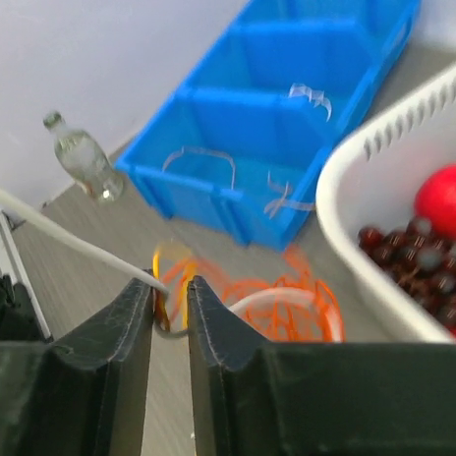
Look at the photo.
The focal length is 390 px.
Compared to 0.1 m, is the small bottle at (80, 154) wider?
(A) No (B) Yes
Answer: (A)
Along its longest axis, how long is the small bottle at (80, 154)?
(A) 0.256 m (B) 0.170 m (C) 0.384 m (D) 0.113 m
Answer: (B)
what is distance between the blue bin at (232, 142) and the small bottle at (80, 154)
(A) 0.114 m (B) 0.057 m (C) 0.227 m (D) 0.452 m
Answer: (C)
